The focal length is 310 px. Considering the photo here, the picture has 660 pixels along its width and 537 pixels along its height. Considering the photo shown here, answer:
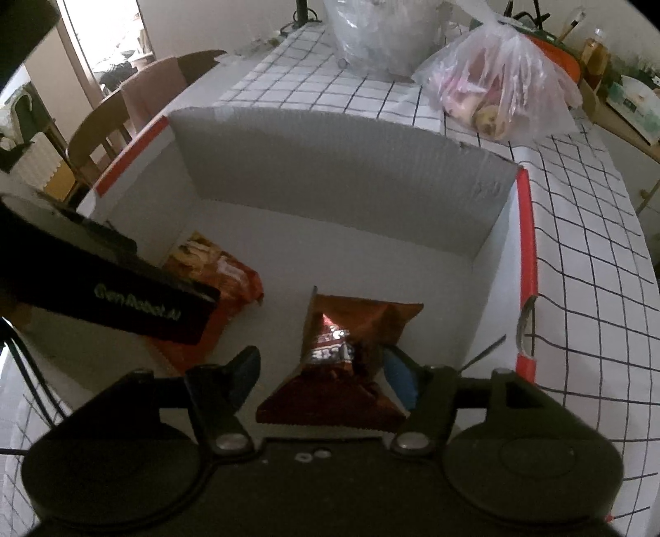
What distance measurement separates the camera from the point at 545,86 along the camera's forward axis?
0.236 meters

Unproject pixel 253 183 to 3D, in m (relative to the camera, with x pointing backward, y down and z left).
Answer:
(-0.253, -0.084, 0.063)

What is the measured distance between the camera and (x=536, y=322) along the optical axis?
0.673 ft

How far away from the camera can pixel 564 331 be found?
0.204m

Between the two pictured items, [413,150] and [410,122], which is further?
[410,122]

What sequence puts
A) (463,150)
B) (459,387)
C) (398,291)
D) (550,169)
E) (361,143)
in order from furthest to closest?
(550,169) > (398,291) > (361,143) > (463,150) > (459,387)

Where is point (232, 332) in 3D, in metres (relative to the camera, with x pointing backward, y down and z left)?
(-0.220, 0.039, 0.069)

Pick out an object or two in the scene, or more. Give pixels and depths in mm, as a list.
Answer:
- dark brown foil bag [342, 364]: 153 mm

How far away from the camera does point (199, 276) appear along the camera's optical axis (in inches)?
8.27

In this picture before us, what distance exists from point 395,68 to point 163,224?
40.9 centimetres

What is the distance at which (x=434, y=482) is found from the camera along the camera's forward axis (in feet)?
0.144

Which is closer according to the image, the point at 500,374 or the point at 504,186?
the point at 500,374

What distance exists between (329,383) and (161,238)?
0.668ft

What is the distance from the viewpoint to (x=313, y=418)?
0.156 meters

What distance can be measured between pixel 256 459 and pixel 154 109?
762 mm

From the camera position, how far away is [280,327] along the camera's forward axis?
22.2 centimetres

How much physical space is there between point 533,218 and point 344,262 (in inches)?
5.85

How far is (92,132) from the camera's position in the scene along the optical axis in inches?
18.06
